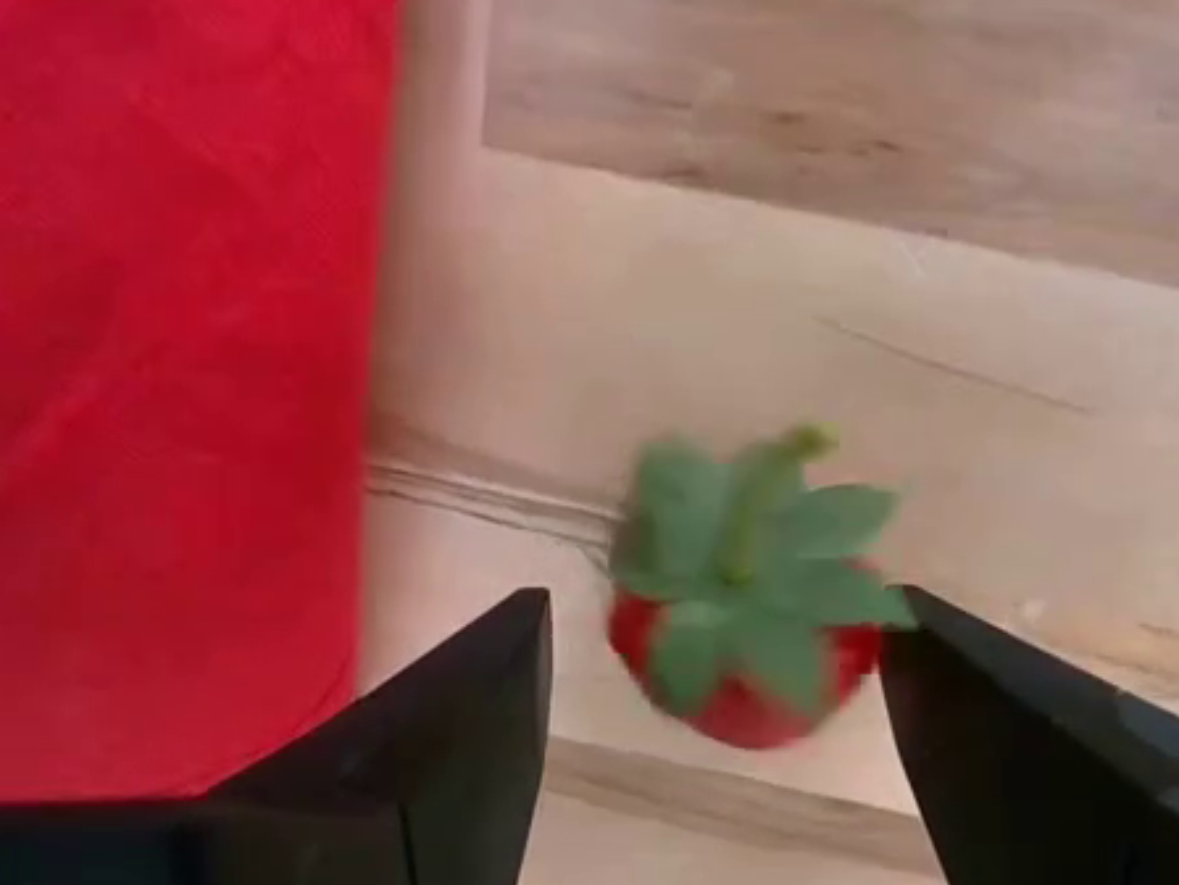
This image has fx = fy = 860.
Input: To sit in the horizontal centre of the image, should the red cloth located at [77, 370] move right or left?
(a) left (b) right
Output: b
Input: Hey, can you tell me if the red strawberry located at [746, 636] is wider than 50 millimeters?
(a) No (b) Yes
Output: a
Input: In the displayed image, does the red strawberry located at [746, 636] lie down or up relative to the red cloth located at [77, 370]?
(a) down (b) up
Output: a
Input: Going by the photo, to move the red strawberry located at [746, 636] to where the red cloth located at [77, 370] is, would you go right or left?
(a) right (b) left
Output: b
